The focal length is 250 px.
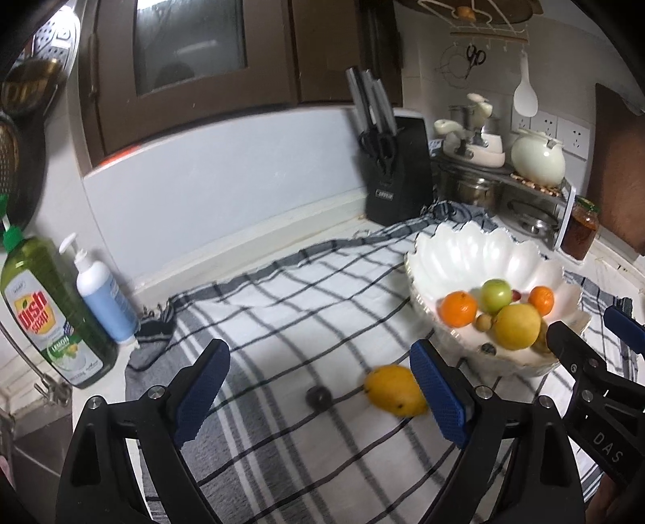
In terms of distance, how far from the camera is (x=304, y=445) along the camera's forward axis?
0.19 meters

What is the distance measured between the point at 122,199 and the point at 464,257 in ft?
1.77

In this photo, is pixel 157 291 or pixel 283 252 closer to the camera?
pixel 157 291

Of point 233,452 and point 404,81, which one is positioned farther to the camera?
point 404,81

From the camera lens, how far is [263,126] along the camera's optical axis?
352 mm

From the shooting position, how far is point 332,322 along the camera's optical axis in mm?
315

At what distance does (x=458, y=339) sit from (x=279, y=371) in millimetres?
190

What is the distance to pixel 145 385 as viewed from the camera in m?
0.23

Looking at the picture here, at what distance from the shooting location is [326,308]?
335 millimetres

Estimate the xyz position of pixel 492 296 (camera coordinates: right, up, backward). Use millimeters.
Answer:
(220, -28, -259)

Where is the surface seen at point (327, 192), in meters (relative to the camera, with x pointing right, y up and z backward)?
(0.016, 0.171, -0.499)

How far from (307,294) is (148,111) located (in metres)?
0.39

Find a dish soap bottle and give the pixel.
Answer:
[44, 315]

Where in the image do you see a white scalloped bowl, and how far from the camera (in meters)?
[464,250], 0.359 meters

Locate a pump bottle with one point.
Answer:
(103,290)

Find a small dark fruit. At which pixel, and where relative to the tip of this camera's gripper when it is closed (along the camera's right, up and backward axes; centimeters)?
[317,397], offset (-0.2, -8.0, -8.0)

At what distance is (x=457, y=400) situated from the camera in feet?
0.21

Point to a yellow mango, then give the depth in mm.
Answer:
[393, 390], 200 mm

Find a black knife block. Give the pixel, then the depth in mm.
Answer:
(398, 169), 433 mm

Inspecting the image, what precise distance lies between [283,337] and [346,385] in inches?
3.98

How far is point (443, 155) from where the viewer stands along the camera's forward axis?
1.788ft

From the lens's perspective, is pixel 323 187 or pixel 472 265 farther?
pixel 323 187

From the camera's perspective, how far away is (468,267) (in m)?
0.36
